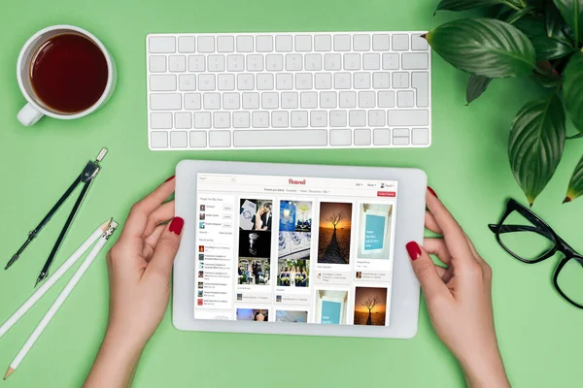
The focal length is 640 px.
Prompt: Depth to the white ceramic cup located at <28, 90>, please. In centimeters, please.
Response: 60.2 cm.

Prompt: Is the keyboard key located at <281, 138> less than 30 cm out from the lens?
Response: Nope.

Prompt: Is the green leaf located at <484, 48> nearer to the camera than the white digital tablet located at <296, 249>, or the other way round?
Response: The green leaf.

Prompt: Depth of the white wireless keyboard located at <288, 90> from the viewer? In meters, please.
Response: 0.630 m.

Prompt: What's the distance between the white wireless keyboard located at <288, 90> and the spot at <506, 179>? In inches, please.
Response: 9.3 in.

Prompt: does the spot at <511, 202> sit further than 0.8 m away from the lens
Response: Nope.

